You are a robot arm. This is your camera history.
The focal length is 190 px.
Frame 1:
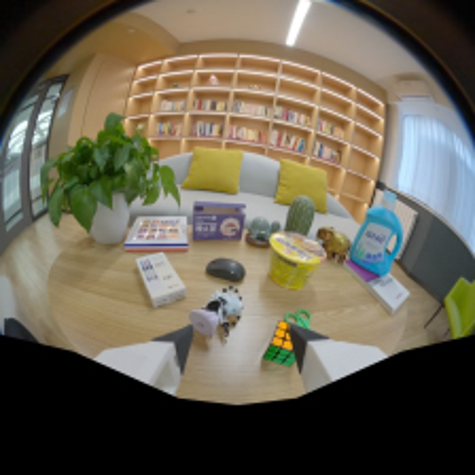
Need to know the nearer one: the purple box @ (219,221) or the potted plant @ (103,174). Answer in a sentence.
The nearer one is the potted plant.
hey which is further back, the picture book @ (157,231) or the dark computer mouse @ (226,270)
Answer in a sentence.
The picture book is farther.
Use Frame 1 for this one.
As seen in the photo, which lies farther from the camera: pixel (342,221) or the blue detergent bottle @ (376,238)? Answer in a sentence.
My answer is pixel (342,221).
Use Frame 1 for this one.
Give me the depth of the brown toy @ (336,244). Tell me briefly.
Close to 547 millimeters.
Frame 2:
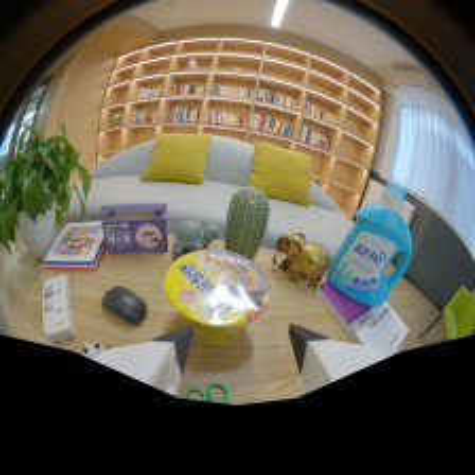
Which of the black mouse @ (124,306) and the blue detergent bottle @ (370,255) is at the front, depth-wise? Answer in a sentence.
The black mouse is closer.
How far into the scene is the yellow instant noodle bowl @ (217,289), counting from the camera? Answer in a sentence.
It's 232 millimeters away.
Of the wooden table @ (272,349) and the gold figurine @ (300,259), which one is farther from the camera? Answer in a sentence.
The gold figurine is the more distant one.
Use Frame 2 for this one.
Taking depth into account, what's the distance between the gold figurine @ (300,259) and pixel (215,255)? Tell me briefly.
Roughly 191 millimeters in a straight line.
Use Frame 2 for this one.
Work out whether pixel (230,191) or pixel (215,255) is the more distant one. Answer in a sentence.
I think pixel (230,191).
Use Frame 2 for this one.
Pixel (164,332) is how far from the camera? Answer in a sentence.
I'd estimate 257 millimeters.
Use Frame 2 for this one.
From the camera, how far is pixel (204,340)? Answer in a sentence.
That's 243 millimeters.
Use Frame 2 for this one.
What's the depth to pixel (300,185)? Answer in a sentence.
Its depth is about 1064 millimeters.
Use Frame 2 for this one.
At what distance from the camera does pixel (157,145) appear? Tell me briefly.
Maybe 1027 millimeters.
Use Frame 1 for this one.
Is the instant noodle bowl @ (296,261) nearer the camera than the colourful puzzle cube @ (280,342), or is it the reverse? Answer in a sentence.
The nearer one is the colourful puzzle cube.
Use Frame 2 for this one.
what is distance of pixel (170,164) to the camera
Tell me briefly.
Roughly 1030 millimeters from the viewpoint.
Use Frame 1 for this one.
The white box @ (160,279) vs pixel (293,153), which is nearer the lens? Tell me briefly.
Looks like the white box @ (160,279).
